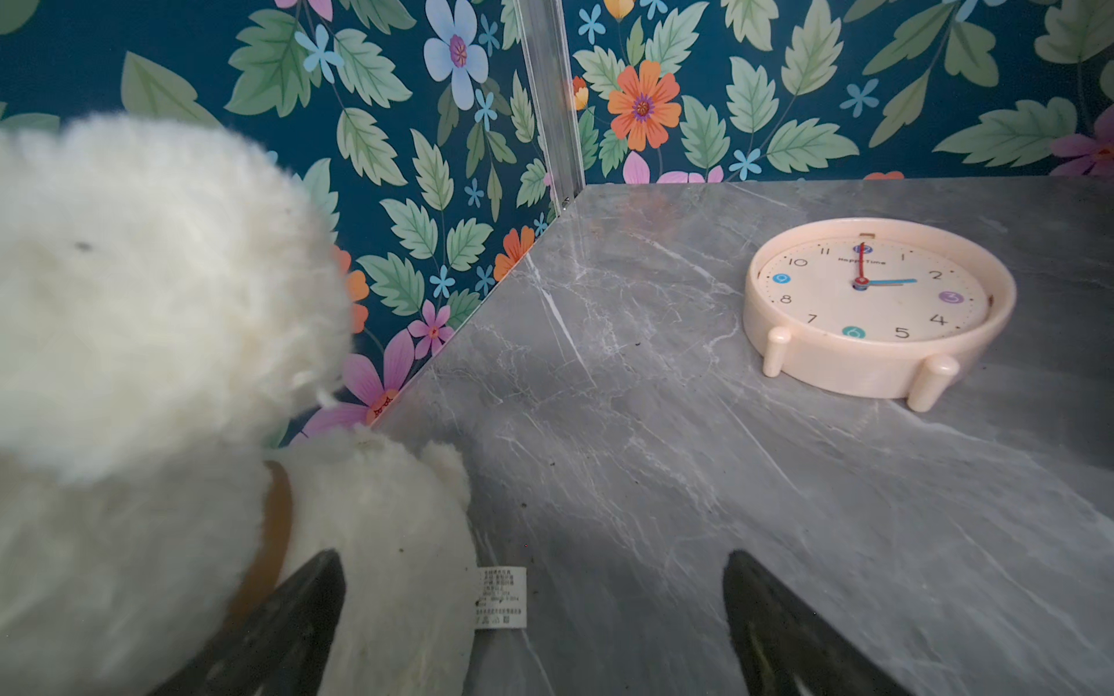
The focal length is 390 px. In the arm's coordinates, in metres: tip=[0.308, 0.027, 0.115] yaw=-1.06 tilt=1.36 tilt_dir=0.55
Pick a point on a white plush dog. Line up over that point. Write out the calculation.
White plush dog: at (150, 301)
Going straight down, the gripper lands at: (592, 685)
Gap right in the image ~ -0.041 m
Gap up in the image ~ 0.007 m
Image right, in the arm's axes = (cos(yaw), sin(yaw)) = (cos(-1.06), sin(-1.06)) = (0.489, -0.872)
Image up, in the arm's axes = (-sin(yaw), cos(yaw)) = (0.872, 0.489)
Move = gap right * image right + gap up * image up = -0.041 * (0.489, -0.872) + 0.007 * (0.872, 0.489) = (-0.014, 0.039) m
Goal = tip + move = (0.308, 0.027) + (-0.014, 0.039) = (0.294, 0.066) m
Distance to move = sqrt((-0.014)**2 + 0.039**2) = 0.041 m
Lined up to begin with (within 0.02 m)? 0.041 >= 0.02, so no
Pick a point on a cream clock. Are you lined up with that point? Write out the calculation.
Cream clock: at (873, 301)
Going straight down, the gripper lands at: (592, 685)
Gap right in the image ~ 0.186 m
Gap up in the image ~ 0.149 m
Image right, in the arm's axes = (cos(yaw), sin(yaw)) = (cos(-1.06), sin(-1.06)) = (0.489, -0.872)
Image up, in the arm's axes = (-sin(yaw), cos(yaw)) = (0.872, 0.489)
Move = gap right * image right + gap up * image up = 0.186 * (0.489, -0.872) + 0.149 * (0.872, 0.489) = (0.221, -0.089) m
Goal = tip + move = (0.308, 0.027) + (0.221, -0.089) = (0.529, -0.062) m
Distance to move = sqrt(0.221**2 + (-0.089)**2) = 0.238 m
Lined up (within 0.02 m)? 0.238 >= 0.02, so no
